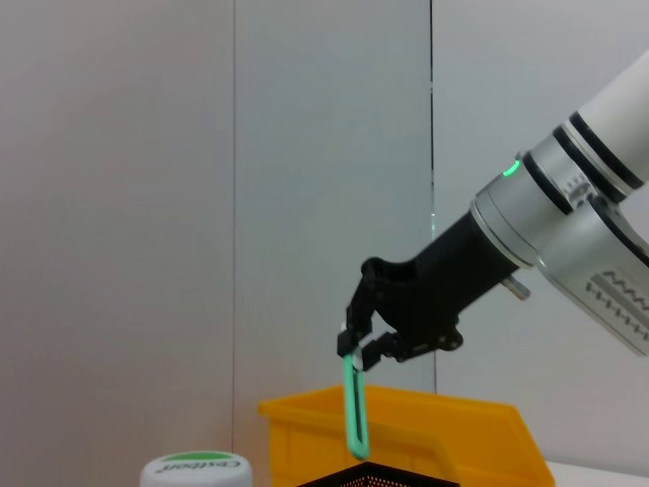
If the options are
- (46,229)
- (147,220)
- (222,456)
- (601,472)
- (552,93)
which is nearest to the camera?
(222,456)

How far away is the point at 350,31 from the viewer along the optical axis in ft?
2.521

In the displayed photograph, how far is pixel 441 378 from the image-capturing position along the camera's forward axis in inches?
35.25

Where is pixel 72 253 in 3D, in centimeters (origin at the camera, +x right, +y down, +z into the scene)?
(-18.6, 0.5, 47.2)

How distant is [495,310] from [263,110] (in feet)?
1.438

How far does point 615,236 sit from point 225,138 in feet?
1.281

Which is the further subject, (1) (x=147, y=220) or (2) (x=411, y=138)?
(2) (x=411, y=138)

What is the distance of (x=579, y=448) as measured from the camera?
78.8 cm

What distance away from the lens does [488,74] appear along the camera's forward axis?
0.880 meters

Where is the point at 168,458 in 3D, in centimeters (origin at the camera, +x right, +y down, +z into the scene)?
(-4.5, 6.5, 19.0)

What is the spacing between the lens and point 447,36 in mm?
918

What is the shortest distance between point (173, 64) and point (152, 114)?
55mm

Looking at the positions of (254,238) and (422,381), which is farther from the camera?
(422,381)

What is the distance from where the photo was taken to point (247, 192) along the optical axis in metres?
0.618

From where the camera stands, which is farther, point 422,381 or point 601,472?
point 422,381

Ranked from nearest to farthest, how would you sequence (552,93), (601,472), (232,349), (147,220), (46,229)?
(46,229) → (147,220) → (232,349) → (601,472) → (552,93)

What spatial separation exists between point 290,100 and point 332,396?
1.042 feet

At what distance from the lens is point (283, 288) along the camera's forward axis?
652 millimetres

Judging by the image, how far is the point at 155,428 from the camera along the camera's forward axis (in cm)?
52.5

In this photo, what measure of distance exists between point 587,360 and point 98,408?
0.595 metres

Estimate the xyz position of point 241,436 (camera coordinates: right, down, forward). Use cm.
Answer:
(-7.3, 18.5, 60.1)

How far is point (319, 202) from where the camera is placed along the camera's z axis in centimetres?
70.7

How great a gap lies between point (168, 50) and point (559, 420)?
648 mm
